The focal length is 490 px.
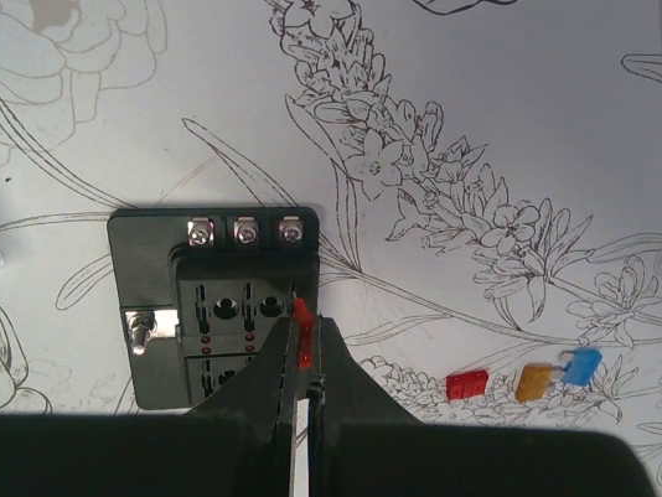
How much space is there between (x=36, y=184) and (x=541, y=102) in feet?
0.55

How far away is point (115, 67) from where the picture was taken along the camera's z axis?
0.463ft

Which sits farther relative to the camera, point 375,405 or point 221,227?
point 221,227

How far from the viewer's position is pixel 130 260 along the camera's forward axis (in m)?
0.16

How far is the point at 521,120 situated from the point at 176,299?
133mm

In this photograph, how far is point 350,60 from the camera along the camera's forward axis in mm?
153

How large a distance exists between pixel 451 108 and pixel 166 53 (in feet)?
0.30

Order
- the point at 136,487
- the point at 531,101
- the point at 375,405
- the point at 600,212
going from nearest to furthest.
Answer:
the point at 136,487 → the point at 375,405 → the point at 531,101 → the point at 600,212

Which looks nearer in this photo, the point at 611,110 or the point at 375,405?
the point at 375,405

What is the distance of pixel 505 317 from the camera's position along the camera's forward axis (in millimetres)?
210

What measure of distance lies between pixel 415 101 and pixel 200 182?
7.6 centimetres

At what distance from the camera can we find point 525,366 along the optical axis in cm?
22.5

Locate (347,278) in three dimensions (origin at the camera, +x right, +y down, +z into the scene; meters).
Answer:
(0.006, 0.012, 0.187)

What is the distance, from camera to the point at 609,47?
0.546ft

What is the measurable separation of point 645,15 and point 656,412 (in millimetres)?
200

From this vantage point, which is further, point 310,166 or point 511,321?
point 511,321

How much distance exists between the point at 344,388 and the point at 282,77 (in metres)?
0.10

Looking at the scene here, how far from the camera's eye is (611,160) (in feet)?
0.61

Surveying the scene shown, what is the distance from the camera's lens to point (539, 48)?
0.16 metres

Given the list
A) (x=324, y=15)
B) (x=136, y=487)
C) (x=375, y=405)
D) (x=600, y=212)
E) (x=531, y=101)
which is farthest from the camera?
(x=600, y=212)

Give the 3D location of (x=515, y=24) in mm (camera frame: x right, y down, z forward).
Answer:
(58, -70, 157)

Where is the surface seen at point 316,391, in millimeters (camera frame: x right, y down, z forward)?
(-3, 26, 88)

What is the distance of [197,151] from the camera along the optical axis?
0.16 metres
